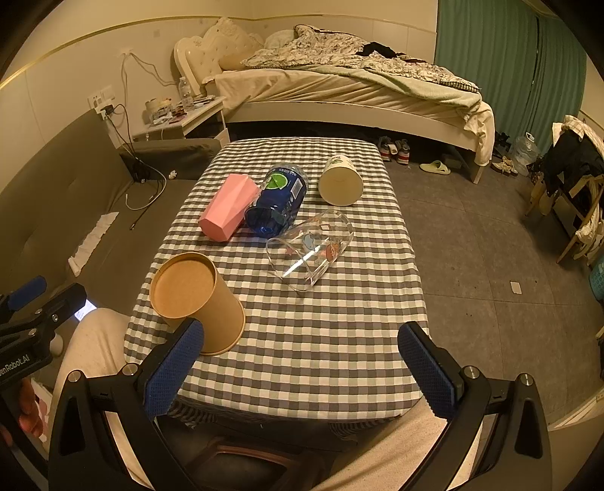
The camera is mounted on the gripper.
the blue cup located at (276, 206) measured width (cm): 5.9
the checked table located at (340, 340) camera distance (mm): 244
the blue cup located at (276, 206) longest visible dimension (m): 0.122
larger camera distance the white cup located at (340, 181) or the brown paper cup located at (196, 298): white cup
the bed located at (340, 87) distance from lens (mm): 1107
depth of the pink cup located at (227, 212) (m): 0.312
